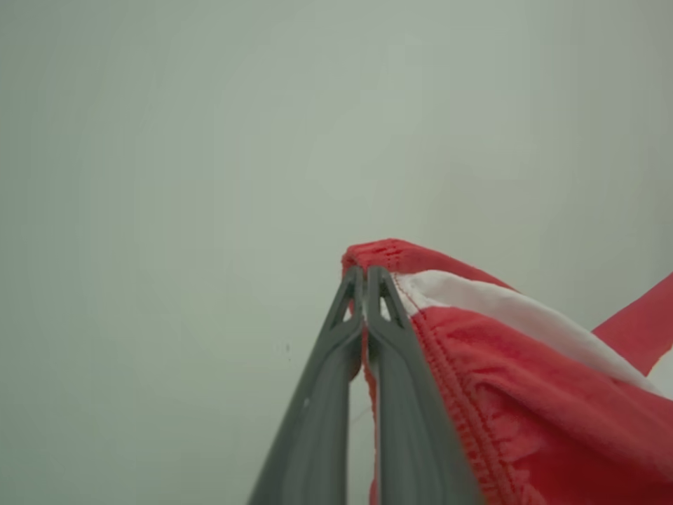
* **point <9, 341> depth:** 39.8 centimeters
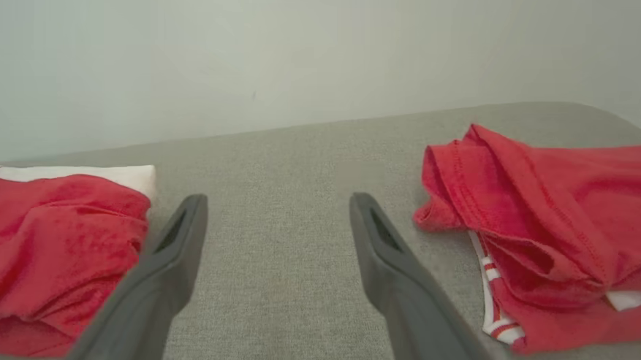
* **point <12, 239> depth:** 19.7 centimeters
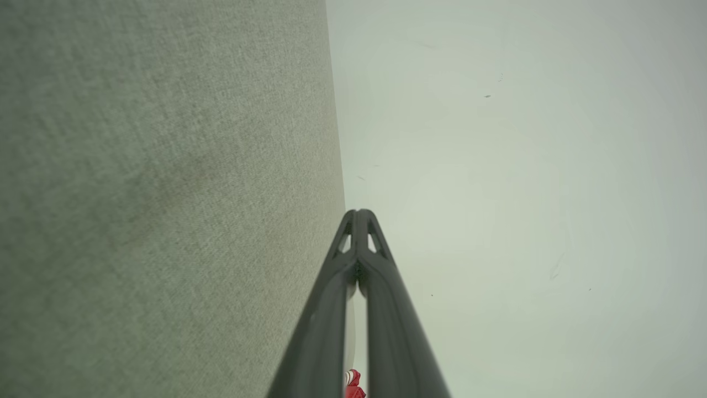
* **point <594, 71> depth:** 37.6 centimeters
